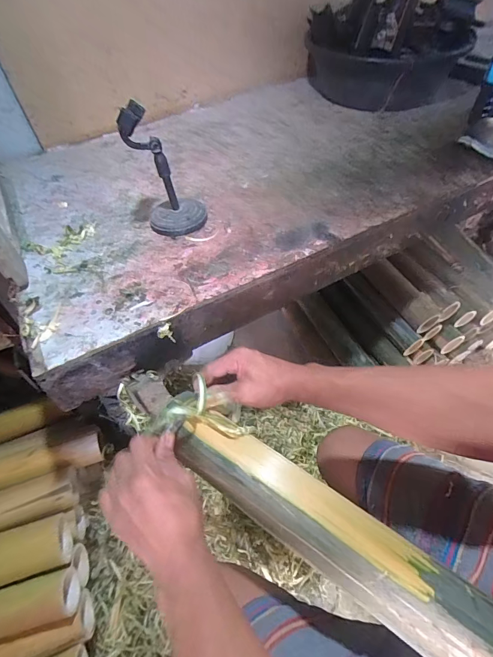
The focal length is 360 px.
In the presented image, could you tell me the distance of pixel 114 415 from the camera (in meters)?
0.70

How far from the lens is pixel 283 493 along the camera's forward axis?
0.37m

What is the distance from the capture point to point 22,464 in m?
0.69

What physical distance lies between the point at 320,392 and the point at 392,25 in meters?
0.94

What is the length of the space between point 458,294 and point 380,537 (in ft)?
2.95

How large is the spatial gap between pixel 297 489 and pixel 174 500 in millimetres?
124

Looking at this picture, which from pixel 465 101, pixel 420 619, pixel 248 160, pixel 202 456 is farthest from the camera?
pixel 465 101

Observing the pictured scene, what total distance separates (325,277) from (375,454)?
1.092 ft

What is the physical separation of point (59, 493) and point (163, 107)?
96.2cm

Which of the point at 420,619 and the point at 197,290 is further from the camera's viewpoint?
the point at 197,290

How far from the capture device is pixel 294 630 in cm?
40.4

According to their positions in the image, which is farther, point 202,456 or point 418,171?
point 418,171

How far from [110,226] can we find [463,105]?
3.537 feet

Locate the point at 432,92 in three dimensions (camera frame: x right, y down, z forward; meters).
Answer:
(0.537, -0.681, 1.030)

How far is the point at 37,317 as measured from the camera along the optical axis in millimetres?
547

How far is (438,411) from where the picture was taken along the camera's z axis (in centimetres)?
34.3

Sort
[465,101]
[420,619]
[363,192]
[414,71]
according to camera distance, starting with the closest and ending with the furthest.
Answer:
[420,619]
[363,192]
[414,71]
[465,101]

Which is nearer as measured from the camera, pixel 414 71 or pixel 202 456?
pixel 202 456

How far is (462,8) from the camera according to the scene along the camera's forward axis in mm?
981

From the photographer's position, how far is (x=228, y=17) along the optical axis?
900 mm

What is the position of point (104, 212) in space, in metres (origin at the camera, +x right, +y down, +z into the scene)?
(-0.288, -0.236, 0.724)

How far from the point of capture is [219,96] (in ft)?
3.43

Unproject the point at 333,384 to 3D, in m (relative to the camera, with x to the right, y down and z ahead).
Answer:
(0.099, 0.064, 0.408)
